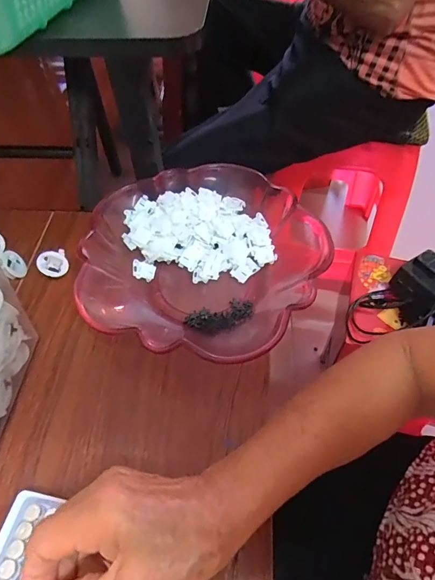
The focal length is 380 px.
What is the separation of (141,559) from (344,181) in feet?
3.970

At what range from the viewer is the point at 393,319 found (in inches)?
24.10

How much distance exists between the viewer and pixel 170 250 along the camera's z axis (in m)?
0.436

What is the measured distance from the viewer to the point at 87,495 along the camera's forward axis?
0.660 ft

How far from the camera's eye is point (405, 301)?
598mm

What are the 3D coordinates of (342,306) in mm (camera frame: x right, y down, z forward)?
(322, 42, 983)

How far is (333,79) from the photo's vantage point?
1.991ft

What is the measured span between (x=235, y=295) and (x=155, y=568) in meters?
0.265

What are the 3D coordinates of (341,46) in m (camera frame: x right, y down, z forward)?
(0.193, -0.380, 0.595)

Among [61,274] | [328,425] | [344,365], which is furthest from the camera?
[61,274]

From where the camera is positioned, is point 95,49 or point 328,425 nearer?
point 328,425

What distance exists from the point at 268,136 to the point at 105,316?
46.6cm

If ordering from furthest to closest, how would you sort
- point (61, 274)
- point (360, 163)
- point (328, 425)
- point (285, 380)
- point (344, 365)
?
point (285, 380)
point (360, 163)
point (61, 274)
point (344, 365)
point (328, 425)

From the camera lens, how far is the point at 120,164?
0.464 m

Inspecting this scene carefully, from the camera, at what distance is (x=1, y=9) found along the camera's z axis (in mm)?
300

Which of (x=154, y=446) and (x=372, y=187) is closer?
(x=154, y=446)

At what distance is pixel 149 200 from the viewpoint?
456 mm

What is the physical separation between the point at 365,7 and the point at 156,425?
0.608 metres

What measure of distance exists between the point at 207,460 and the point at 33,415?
0.171 metres

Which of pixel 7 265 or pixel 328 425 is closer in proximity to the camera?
pixel 328 425

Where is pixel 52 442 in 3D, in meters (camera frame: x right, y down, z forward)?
(-0.148, 0.137, 0.342)

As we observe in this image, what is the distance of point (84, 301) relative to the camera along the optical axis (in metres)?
0.354

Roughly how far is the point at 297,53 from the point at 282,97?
0.092 meters
